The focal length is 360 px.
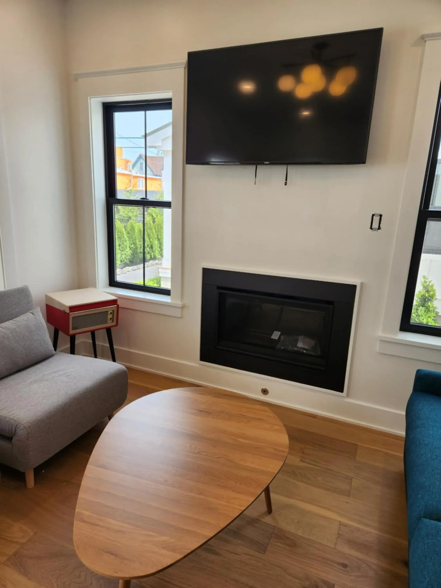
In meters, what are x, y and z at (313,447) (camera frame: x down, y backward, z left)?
(0.92, -2.20, -0.56)

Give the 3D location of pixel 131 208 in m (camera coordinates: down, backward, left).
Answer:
(-0.70, -3.00, 0.73)

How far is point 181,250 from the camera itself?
2.72m

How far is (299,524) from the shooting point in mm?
1663

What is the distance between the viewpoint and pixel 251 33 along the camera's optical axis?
7.30 ft

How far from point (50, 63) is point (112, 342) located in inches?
82.3

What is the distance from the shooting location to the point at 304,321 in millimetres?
2523

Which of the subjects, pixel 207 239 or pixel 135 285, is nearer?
pixel 207 239

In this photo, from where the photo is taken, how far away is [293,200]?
7.68 ft

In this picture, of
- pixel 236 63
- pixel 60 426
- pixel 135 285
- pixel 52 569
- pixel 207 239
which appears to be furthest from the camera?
pixel 135 285

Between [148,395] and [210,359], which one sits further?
[210,359]

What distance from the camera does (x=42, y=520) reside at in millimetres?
1636

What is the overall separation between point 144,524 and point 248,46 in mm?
2441

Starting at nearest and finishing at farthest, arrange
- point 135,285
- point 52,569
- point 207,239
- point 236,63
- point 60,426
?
1. point 52,569
2. point 60,426
3. point 236,63
4. point 207,239
5. point 135,285

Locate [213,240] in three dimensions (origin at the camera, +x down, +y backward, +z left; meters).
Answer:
(-0.39, -2.62, 0.05)

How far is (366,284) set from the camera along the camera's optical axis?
7.41 ft

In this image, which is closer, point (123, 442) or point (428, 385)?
point (123, 442)

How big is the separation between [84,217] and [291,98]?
1.84 m

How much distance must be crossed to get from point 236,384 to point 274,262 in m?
0.97

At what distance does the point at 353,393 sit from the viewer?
7.93ft

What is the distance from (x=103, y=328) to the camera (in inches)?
107

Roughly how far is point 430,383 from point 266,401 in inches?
44.4

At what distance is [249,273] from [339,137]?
100 cm
